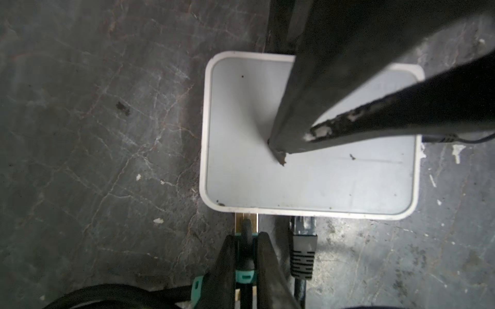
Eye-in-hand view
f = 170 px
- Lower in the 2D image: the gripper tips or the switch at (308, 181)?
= the gripper tips
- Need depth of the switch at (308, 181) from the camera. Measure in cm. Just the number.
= 8.2
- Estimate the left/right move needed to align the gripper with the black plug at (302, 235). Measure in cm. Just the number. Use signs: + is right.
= 3.0
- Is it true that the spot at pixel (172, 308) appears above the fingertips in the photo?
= no
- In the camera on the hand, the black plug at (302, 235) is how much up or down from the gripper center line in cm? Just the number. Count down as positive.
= -0.9
